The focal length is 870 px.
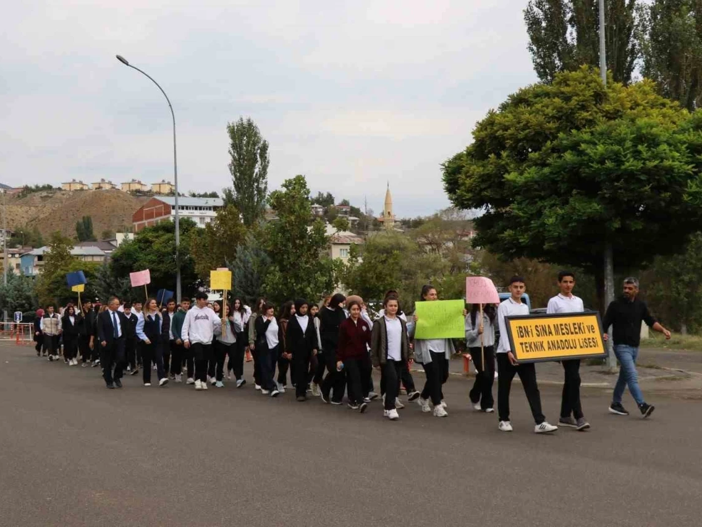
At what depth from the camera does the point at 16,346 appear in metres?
40.8

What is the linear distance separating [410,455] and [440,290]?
27.1m

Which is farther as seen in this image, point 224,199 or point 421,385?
point 224,199

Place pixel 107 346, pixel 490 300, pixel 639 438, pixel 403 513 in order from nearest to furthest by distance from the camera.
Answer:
1. pixel 403 513
2. pixel 639 438
3. pixel 490 300
4. pixel 107 346

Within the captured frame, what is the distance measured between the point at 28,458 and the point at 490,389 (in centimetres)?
637

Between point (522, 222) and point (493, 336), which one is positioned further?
point (522, 222)

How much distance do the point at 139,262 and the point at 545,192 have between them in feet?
124

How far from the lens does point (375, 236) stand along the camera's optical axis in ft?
215

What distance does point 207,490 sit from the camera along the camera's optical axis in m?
7.36

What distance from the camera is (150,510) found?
22.0 ft

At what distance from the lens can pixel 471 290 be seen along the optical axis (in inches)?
470

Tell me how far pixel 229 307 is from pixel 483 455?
1027 cm

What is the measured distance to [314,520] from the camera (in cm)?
632

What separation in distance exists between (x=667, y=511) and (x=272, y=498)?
10.0 feet

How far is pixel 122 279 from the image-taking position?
5441cm

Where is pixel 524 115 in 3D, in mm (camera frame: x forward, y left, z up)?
(18875, -3782, 3229)

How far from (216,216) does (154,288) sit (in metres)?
16.2

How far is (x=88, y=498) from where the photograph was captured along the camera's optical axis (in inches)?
283

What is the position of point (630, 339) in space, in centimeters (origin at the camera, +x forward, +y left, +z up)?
(1129, -364, -99)

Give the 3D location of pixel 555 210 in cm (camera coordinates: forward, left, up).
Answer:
(1736, -411, 106)

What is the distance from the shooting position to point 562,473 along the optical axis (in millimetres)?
7859

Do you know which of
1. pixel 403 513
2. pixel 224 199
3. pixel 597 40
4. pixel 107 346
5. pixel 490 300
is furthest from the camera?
pixel 224 199

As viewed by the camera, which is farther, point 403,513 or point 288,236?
point 288,236
